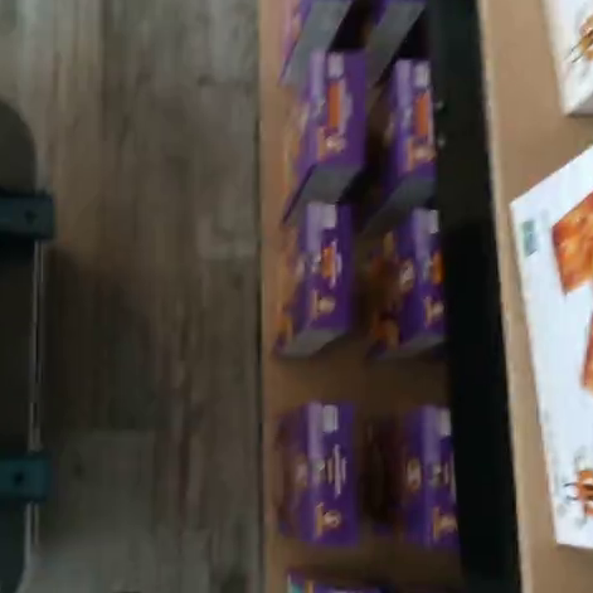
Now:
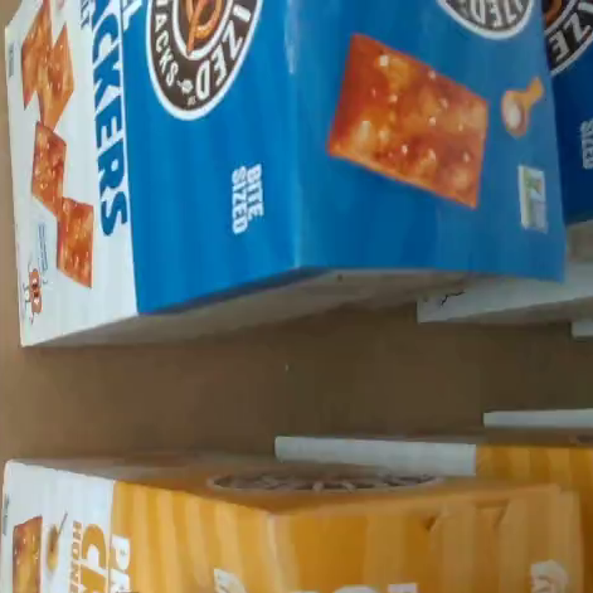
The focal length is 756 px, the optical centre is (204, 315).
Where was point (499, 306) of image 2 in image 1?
out of view
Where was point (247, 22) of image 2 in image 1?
out of view
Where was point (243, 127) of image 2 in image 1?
out of view
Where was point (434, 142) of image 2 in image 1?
out of view
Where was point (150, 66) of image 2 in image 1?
out of view
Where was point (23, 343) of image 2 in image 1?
[561, 537]
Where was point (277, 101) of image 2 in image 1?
out of view
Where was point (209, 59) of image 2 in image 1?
out of view
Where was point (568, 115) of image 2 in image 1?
out of view
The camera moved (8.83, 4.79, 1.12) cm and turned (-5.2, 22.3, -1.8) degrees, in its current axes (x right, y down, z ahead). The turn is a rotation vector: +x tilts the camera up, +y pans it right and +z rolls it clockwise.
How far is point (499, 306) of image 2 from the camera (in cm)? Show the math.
Match in image 1: out of view, so can't triangulate
Estimated depth ≈ 39.5 cm
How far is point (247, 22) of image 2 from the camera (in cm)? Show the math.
Match in image 1: out of view, so can't triangulate
Estimated depth ≈ 15.8 cm
